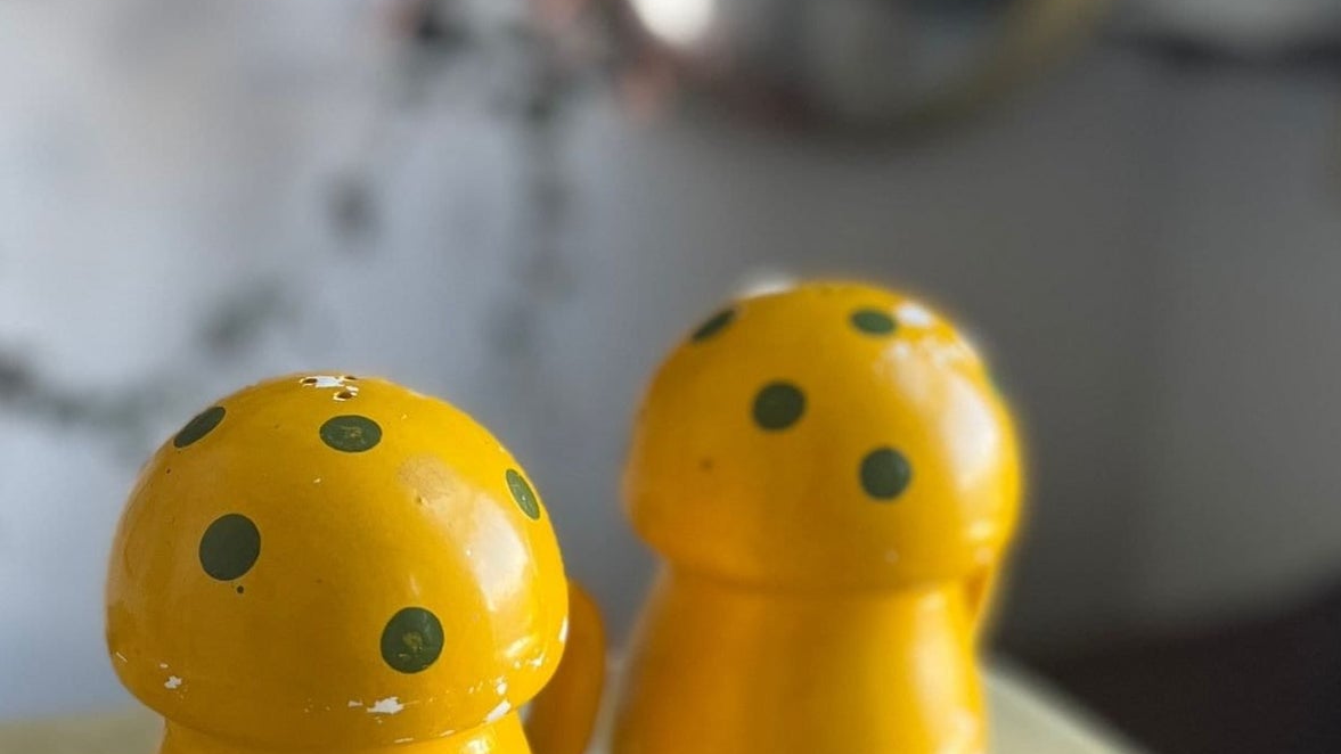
Is the gap between the camera and the mushroom cap at column 333, row 572 smaller than 19 centimetres? -> No.
How far away from the viewer does pixel column 501, row 669 sit? Roughly is fine. -> 42 centimetres.
From this vantage point, how far off is pixel column 405, row 646? Roughly is fine. -> 42 centimetres.
How far is pixel column 747, row 710 located from pixel column 501, row 669? Roughly is fine. -> 5 centimetres.
Work out how far pixel column 194, row 605 is from the mushroom cap at column 333, row 572. Roughly is fine. -> 2 centimetres.
